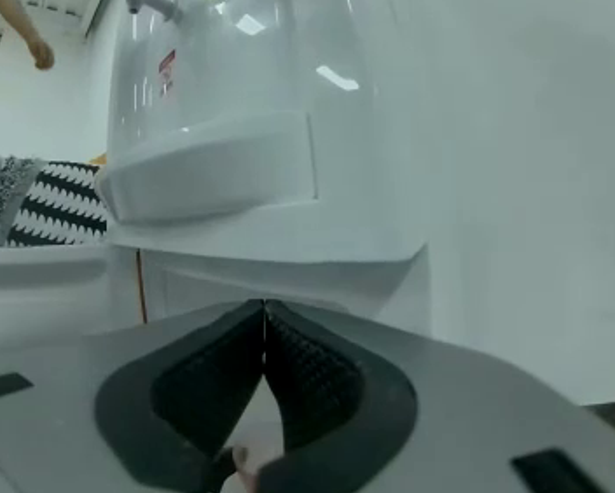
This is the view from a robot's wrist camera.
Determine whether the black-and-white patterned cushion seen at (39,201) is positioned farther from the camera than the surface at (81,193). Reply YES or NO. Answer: NO
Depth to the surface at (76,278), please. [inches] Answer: 8.9 inches
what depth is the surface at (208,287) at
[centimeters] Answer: 21.8 centimeters
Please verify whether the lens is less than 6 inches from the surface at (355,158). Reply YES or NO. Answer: YES
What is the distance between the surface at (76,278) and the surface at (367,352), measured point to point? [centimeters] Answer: 29.7 centimeters
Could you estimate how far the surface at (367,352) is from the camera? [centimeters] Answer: 7.9 centimeters
